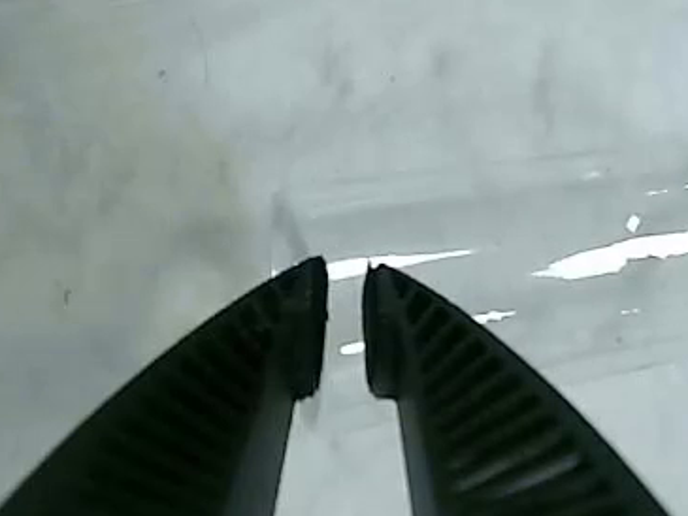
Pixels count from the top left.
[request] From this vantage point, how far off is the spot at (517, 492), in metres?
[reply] 0.092 metres.
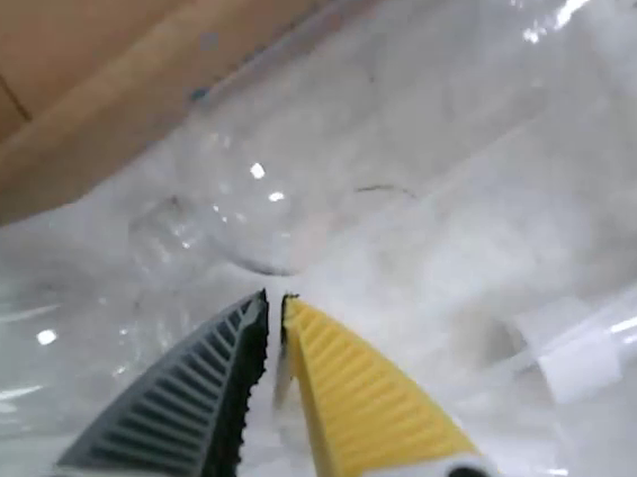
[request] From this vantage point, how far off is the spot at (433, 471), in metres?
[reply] 0.077 metres.
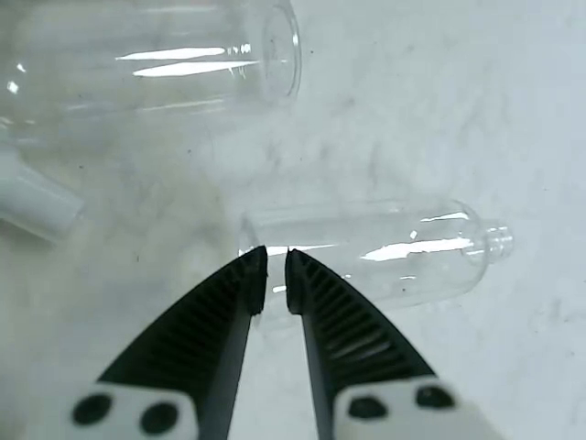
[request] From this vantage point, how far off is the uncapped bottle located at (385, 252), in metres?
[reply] 0.211 metres.
